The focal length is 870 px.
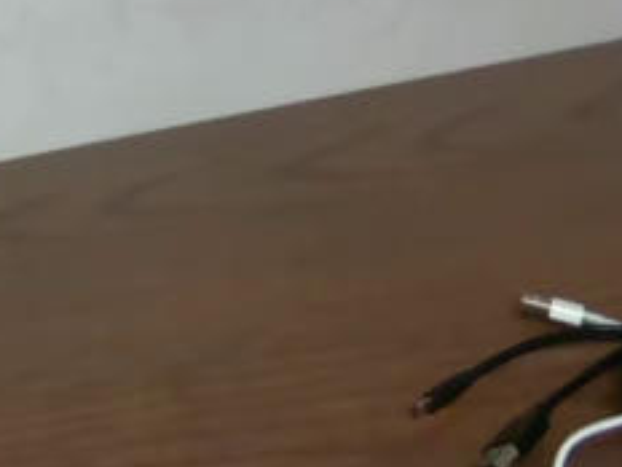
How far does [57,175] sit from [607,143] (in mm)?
339

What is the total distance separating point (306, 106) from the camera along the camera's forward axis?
63.6cm

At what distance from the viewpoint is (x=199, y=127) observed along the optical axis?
0.61 m

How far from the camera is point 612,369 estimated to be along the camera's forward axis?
37.9cm

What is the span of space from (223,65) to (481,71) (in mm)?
193

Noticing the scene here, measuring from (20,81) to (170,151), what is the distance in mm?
112

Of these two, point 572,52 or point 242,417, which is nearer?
point 242,417

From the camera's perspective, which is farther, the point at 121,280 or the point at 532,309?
the point at 121,280

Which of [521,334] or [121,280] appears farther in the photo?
[121,280]

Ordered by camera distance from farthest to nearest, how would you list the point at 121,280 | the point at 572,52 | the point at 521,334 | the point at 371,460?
1. the point at 572,52
2. the point at 121,280
3. the point at 521,334
4. the point at 371,460

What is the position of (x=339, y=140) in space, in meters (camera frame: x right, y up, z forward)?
(0.015, 0.060, 0.582)

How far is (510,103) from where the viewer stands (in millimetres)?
616

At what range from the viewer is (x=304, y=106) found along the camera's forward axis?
636 mm

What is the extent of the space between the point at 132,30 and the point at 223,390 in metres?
0.30

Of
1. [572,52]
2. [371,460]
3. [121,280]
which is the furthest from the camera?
[572,52]

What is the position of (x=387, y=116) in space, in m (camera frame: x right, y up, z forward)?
(0.048, 0.079, 0.611)

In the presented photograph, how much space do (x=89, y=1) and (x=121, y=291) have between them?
0.721 ft

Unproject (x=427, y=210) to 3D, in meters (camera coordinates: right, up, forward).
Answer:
(0.061, 0.012, 0.500)

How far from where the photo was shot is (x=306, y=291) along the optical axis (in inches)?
17.18

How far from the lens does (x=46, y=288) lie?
0.45 metres

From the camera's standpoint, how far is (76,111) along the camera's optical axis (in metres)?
0.59

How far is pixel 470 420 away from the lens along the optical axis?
0.36 m

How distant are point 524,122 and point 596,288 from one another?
185 millimetres
